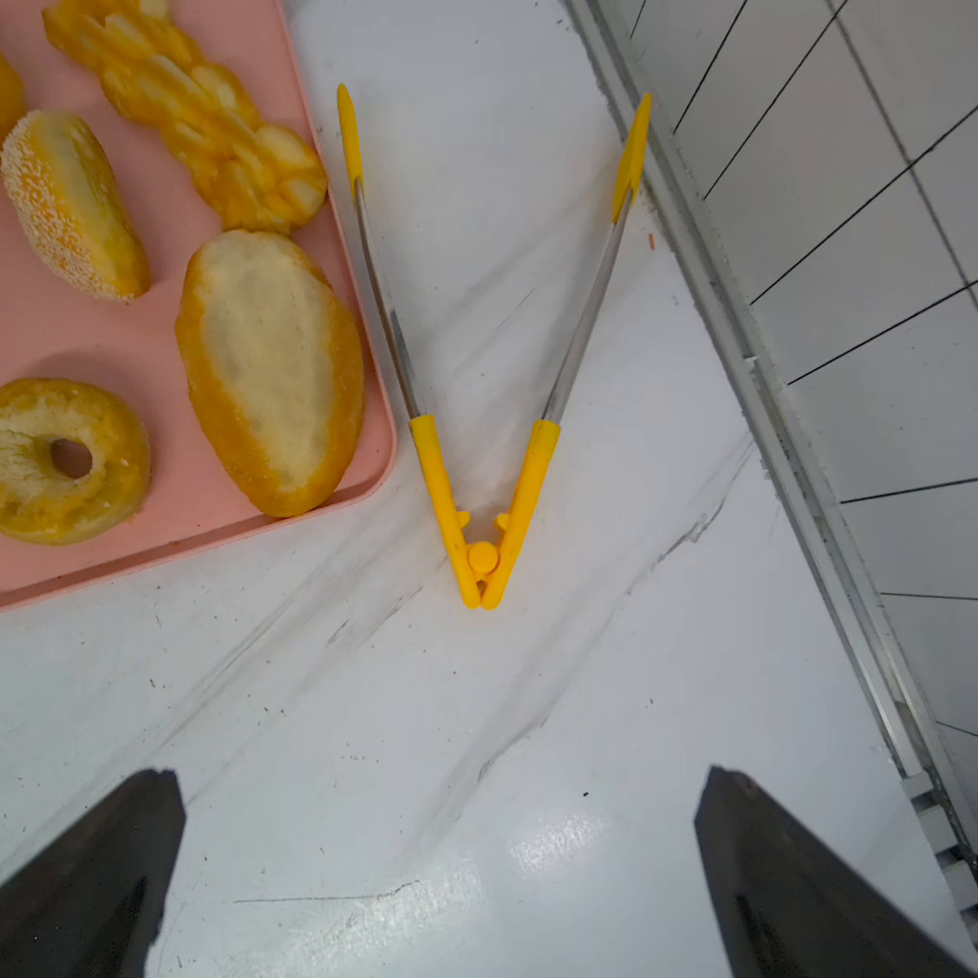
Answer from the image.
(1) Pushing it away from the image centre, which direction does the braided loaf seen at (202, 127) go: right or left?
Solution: Left.
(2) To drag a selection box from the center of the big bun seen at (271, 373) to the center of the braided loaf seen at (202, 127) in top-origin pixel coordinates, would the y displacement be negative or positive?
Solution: Negative.
